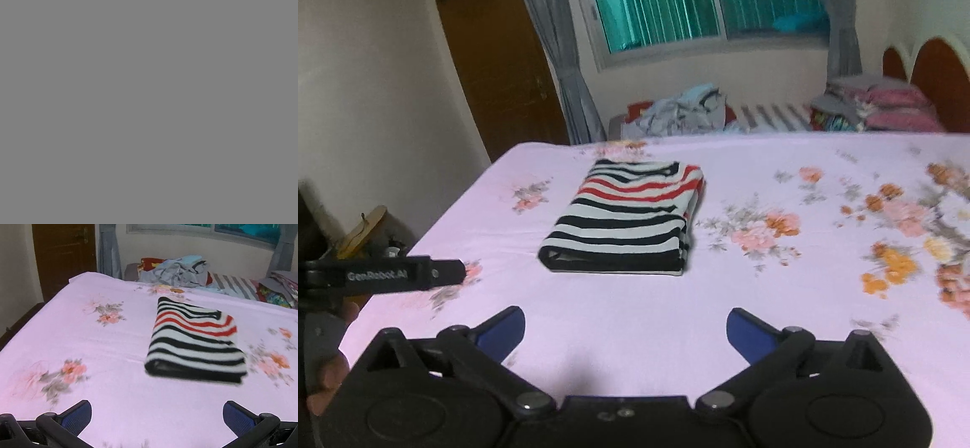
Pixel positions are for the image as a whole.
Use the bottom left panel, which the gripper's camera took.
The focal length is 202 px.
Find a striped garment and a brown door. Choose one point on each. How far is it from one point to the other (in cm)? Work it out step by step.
Striped garment: at (196, 340), depth ~ 46.6 cm
Brown door: at (62, 230), depth ~ 171.1 cm
Gap in the image plane ~ 176.6 cm
Depth gap = 171.1 - 46.6 = 124.5 cm
Distance = sqrt(gap in the image plane**2 + depth gap**2) = sqrt(176.6**2 + 124.5**2) = 216.1 cm
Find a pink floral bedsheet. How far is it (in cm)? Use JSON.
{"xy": [110, 372], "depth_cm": 42.3}
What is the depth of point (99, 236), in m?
1.70
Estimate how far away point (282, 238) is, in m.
1.56
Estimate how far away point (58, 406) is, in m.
0.34
